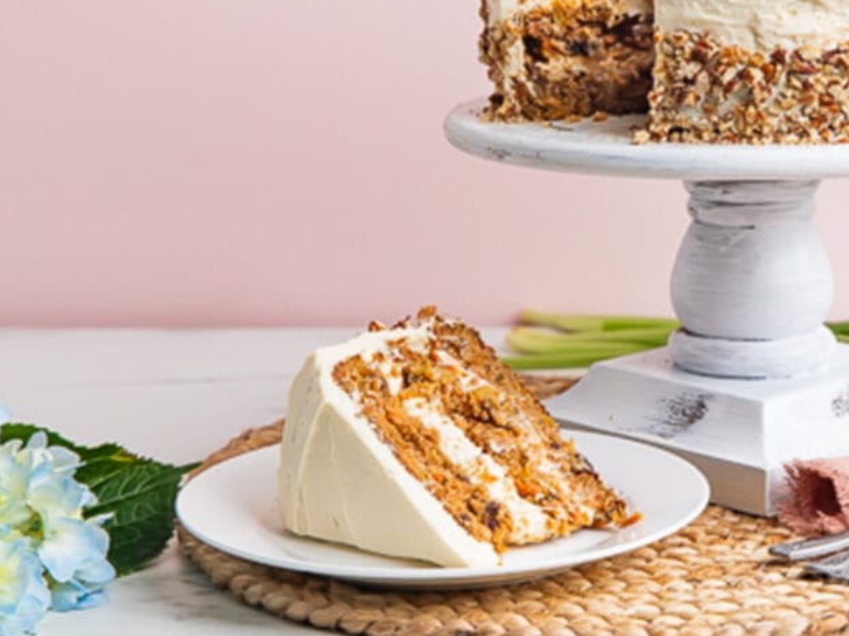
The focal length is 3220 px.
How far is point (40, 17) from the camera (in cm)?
166.6
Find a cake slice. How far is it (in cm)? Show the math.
Location: (430, 452)
Endpoints: (287, 412), (627, 508)
Size in pixels = √((627 - 287)² + (508 - 412)²) = 353 px
True size ≈ 13.6 cm
Distance from the camera = focal length × true size / size in pixels = 3220 × 13.6 / 353 = 124.1 cm
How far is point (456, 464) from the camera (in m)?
1.241
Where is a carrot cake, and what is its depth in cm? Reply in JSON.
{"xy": [756, 18], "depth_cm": 130.3}
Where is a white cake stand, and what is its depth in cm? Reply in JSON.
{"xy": [759, 300], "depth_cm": 137.6}
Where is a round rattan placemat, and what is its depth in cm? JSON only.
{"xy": [603, 599], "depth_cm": 122.4}
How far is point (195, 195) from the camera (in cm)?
169.5
